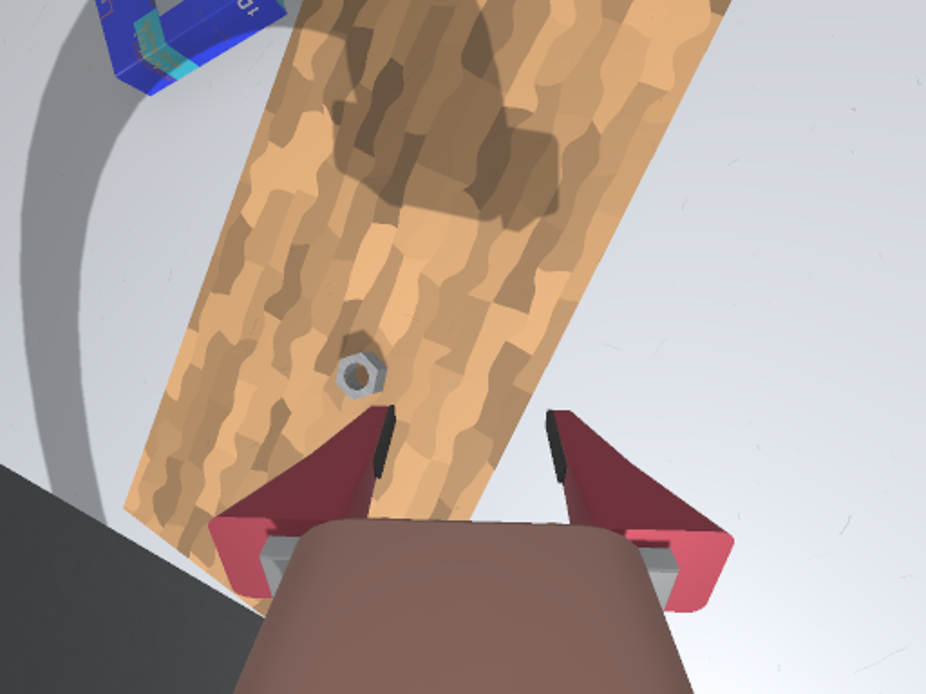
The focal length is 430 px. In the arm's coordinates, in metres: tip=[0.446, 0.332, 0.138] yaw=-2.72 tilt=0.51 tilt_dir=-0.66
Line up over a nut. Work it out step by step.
Nut: at (349, 375)
Where the gripper would land: (512, 383)
Gap right in the image ≈ -0.099 m
Gap up in the image ≈ 0.001 m
Image right, in the arm's axes = (cos(yaw), sin(yaw)) = (cos(-2.72), sin(-2.72)) = (-0.912, -0.409)
Image up, in the arm's axes = (-sin(yaw), cos(yaw)) = (0.409, -0.912)
Move = gap right × image right + gap up × image up = -0.099 × (-0.912, -0.409) + 0.001 × (0.409, -0.912) = (0.091, 0.040) m
Goal = tip + move = (0.446, 0.332) + (0.091, 0.040) = (0.537, 0.372) m
Distance to move = √(0.091² + 0.040²) = 0.099 m
Lined up before moving (within 0.02 m)? 0.099 ≥ 0.02, so no
